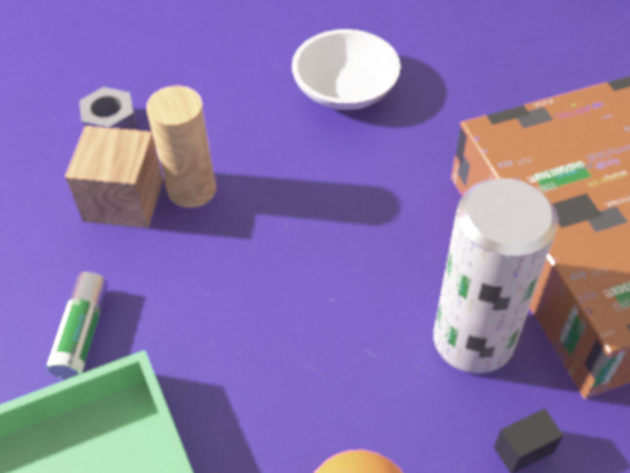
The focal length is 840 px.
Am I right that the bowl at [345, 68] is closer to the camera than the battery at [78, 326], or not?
No.
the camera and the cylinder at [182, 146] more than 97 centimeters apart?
No.
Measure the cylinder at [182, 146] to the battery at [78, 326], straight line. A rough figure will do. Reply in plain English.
The straight-line distance between the cylinder at [182, 146] and the battery at [78, 326] is 14 centimeters.
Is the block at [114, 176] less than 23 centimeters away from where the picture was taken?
No.
